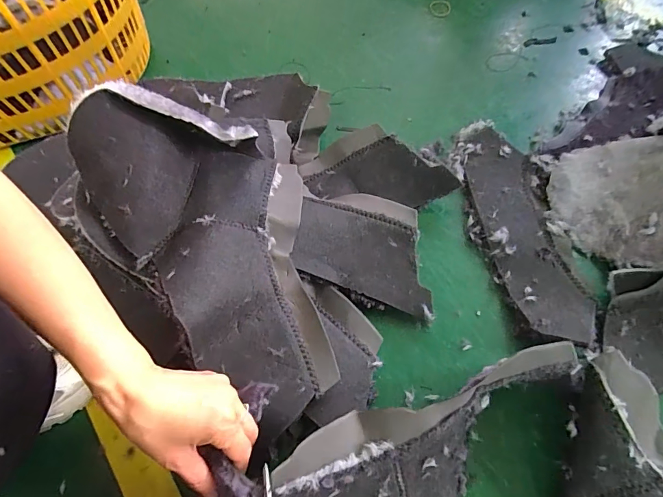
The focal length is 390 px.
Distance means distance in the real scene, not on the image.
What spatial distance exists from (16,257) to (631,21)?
88.8cm

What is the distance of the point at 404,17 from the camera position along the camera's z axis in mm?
708

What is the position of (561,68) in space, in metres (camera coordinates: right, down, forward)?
(0.372, -0.290, 0.632)

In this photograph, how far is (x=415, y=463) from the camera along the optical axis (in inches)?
13.53

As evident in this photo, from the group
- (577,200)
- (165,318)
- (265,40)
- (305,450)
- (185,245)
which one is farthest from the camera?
(265,40)

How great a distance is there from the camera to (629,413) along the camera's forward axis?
0.33m

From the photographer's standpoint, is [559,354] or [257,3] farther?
[257,3]

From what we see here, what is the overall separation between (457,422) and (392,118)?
44.8 centimetres

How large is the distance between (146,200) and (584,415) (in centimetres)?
45.6

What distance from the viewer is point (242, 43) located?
0.71 m

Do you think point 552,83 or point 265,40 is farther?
point 265,40

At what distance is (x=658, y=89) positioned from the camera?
572 mm

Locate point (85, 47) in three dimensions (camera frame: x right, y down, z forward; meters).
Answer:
(-0.346, -0.282, 0.550)

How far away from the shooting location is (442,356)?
454mm

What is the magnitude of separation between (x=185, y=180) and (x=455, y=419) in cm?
35.2

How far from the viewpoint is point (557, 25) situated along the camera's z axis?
0.67m

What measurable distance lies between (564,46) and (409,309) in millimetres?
540

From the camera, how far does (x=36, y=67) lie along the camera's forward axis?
20.53 inches

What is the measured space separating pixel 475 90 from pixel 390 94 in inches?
5.21

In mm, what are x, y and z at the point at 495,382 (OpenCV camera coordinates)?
(144, 118, 345)

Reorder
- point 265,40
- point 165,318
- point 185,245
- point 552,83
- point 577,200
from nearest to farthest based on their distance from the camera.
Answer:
point 185,245 < point 165,318 < point 577,200 < point 552,83 < point 265,40

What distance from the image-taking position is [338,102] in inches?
25.36

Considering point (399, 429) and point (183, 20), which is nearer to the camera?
point (399, 429)
